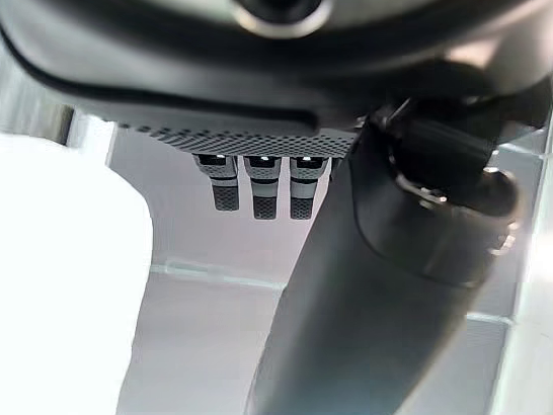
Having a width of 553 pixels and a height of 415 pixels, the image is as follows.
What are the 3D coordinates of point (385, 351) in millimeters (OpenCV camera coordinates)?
(26, 34, 71)

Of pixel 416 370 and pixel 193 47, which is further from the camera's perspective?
pixel 416 370

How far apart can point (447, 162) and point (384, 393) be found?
59mm

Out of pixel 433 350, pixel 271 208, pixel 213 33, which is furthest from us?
pixel 271 208

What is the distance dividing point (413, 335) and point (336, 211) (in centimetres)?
3.3

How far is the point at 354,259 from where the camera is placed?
0.066 meters

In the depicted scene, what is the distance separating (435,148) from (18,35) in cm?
7.5

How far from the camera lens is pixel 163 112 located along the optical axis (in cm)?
6.3

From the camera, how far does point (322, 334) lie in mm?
76

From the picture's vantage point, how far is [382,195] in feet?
0.197

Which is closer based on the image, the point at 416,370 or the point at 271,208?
the point at 416,370

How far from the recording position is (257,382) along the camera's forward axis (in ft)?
0.312

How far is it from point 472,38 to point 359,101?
19mm

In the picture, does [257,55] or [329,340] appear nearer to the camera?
[257,55]

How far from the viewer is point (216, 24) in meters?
0.048

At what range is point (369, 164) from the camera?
0.206ft

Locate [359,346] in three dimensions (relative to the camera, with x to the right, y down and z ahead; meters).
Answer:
(0.020, 0.033, 0.072)

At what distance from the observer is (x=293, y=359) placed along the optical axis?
8.2 centimetres

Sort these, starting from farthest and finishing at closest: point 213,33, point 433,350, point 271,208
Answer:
point 271,208 > point 433,350 > point 213,33

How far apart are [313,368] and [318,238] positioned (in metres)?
0.034

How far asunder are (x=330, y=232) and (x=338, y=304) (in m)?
0.017

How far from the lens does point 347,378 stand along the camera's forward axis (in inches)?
2.99

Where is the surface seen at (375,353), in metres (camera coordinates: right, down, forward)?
(0.024, 0.035, 0.072)
